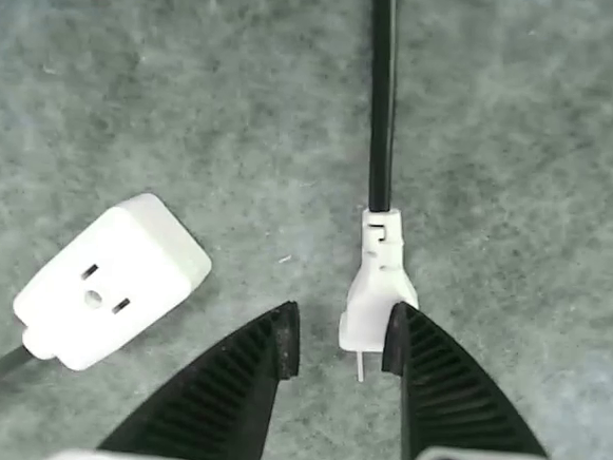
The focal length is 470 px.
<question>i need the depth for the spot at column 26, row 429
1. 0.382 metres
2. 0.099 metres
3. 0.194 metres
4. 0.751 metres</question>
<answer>3</answer>
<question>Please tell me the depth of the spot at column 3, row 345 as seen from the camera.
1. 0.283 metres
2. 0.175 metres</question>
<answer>2</answer>
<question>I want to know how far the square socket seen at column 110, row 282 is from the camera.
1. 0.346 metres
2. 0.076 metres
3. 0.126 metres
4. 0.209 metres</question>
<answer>3</answer>
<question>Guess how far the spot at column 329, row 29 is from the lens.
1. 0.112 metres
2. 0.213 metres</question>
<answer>1</answer>
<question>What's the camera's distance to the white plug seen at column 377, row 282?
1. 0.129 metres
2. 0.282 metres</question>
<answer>1</answer>
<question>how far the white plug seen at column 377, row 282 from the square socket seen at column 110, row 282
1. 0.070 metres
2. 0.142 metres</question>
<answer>1</answer>
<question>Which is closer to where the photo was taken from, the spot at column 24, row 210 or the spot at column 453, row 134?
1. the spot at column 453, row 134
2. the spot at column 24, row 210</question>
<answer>1</answer>
